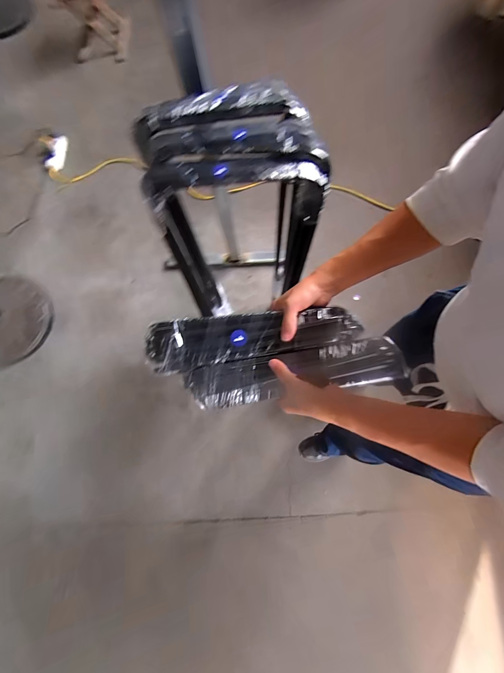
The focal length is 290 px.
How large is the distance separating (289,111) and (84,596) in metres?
1.896

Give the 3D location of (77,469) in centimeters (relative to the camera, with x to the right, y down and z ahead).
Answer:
(-70.6, 53.9, 115.4)

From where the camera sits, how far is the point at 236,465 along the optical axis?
4.127 feet

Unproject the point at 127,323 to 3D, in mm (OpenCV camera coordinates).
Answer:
(-589, -63, 1344)

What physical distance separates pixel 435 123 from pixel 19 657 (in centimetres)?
345.1

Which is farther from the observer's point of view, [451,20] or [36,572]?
[451,20]

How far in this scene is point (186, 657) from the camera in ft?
4.296

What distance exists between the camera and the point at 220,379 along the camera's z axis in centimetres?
43.0

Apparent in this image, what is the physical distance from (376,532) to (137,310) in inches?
56.18

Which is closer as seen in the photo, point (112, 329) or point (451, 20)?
point (112, 329)

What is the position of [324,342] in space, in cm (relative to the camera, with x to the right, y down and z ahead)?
(10.9, 0.8, 42.8)

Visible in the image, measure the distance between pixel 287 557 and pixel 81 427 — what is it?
100.2cm

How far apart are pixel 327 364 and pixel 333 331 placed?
0.050 meters

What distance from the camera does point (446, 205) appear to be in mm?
348

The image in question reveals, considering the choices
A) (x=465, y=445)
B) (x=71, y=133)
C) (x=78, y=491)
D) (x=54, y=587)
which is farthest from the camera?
(x=71, y=133)

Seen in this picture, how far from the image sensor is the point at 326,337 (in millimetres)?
426

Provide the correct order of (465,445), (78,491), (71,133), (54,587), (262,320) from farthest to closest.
1. (71,133)
2. (54,587)
3. (78,491)
4. (262,320)
5. (465,445)

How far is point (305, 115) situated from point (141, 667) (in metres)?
2.073

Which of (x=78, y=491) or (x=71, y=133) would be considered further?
(x=71, y=133)

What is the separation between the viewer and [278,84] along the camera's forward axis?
53.9cm

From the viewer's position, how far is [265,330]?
0.432m

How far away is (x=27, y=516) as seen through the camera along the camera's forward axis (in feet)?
4.311

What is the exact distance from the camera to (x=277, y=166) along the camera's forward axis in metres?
0.511
